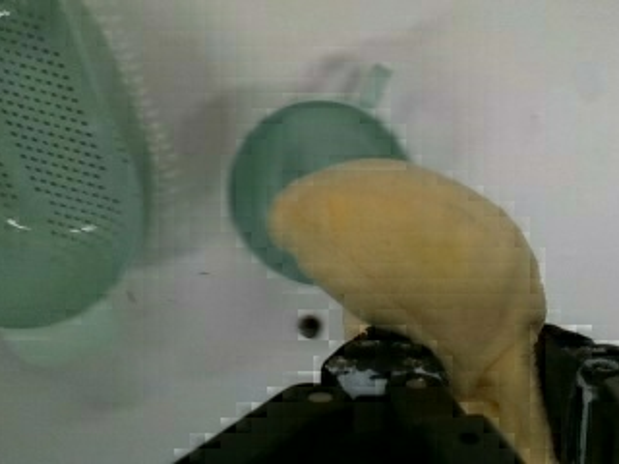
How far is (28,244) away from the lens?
38.6 centimetres

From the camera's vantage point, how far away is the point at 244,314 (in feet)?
1.379

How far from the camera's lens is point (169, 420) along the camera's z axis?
42.4 centimetres

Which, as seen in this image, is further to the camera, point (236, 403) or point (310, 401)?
point (236, 403)

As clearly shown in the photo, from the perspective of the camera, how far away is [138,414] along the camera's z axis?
425 millimetres

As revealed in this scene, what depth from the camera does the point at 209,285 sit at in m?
0.423

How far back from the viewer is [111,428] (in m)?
0.427

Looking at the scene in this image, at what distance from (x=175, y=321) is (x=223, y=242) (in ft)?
0.213

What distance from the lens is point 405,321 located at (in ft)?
0.531

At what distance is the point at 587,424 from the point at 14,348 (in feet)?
1.340

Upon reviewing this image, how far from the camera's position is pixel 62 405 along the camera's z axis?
1.406 ft

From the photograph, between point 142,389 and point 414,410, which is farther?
point 142,389

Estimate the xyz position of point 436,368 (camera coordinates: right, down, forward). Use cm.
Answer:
(2.7, 2.9, 12.4)

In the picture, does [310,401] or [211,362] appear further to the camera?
[211,362]

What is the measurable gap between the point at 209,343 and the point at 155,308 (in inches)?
1.77

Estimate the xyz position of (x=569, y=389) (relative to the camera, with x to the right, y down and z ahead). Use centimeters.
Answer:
(5.8, 3.5, 13.0)

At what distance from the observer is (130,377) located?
42.6cm

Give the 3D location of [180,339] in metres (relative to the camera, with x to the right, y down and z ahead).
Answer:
(-0.089, 0.075, 0.424)

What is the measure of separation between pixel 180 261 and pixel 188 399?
0.313 ft

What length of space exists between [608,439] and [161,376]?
0.355 metres

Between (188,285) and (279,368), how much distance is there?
3.39 inches
